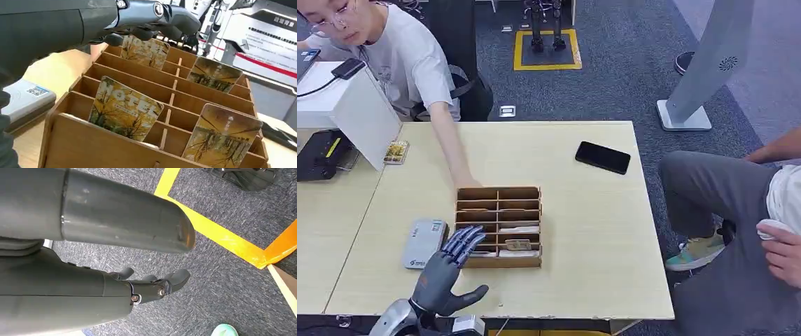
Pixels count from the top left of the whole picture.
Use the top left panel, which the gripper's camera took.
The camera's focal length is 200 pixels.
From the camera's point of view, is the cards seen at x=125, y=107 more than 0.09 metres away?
Yes

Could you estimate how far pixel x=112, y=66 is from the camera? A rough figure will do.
Approx. 23 centimetres

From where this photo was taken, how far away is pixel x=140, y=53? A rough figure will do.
Approx. 22 centimetres

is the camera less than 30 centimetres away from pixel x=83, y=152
Yes

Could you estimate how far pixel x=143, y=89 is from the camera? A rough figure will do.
Approx. 21 centimetres

